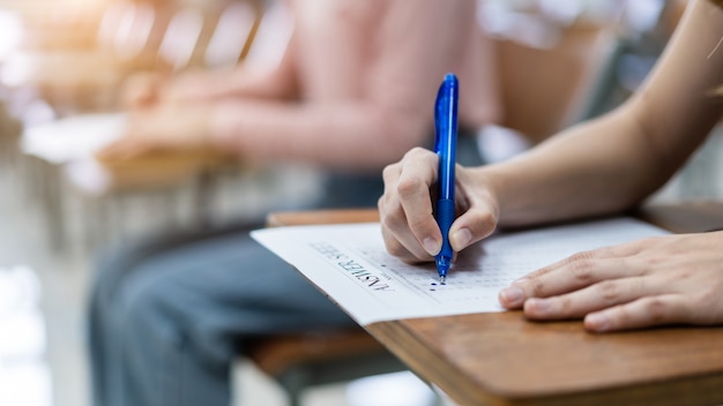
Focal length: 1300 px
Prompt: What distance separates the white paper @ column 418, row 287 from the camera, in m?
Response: 0.815

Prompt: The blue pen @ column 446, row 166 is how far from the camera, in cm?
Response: 85.7

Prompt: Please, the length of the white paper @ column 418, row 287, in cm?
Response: 27.1

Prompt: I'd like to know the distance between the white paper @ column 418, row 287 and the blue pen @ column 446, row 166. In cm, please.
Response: 9.0

